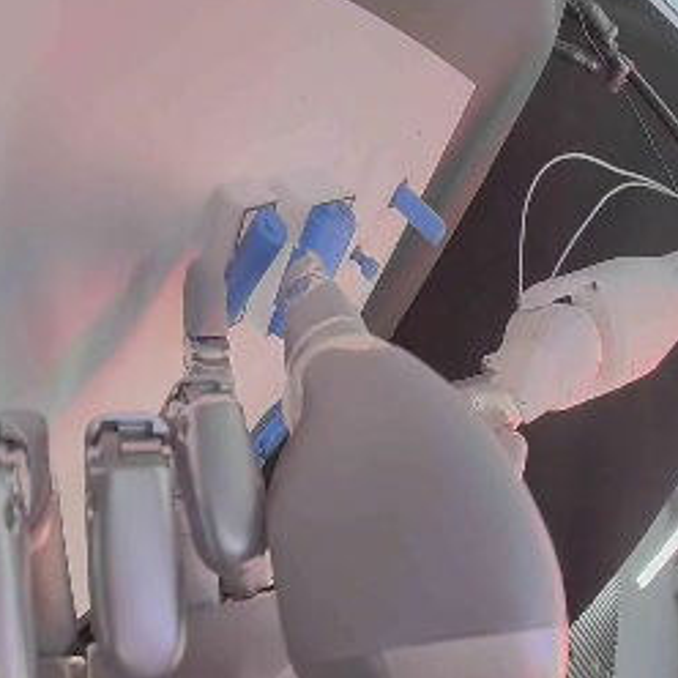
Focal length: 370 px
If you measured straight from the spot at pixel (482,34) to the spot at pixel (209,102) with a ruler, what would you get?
262 millimeters
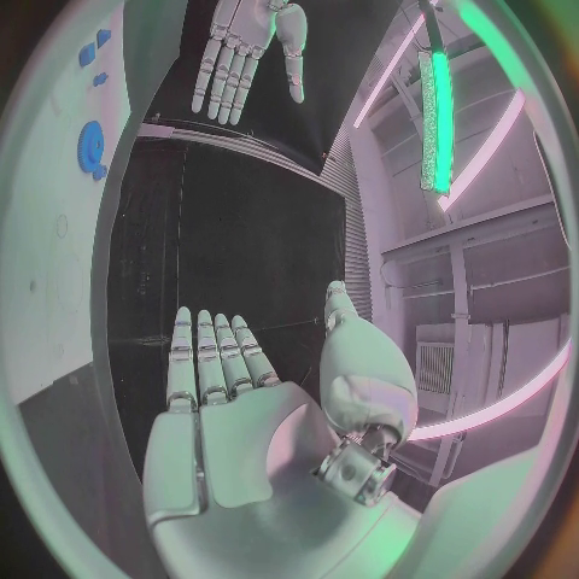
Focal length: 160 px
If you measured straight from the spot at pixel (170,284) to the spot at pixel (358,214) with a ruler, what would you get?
1832 millimeters
